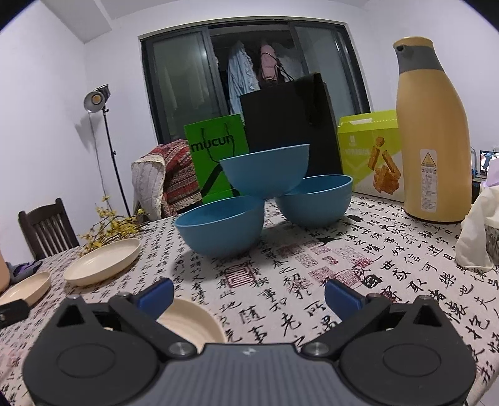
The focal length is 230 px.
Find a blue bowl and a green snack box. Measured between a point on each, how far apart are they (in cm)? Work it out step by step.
Blue bowl: pixel (269, 174), depth ≈ 32.1 cm
Green snack box: pixel (368, 138), depth ≈ 44.7 cm
Offset in the image plane ≈ 26.7 cm
Depth offset = 44.7 − 32.1 = 12.6 cm
Distance = √(offset in the image plane² + depth offset²) = √(26.7² + 12.6²) = 29.5 cm
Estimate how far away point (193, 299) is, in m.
0.266
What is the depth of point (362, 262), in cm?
25.8
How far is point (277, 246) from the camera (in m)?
0.363
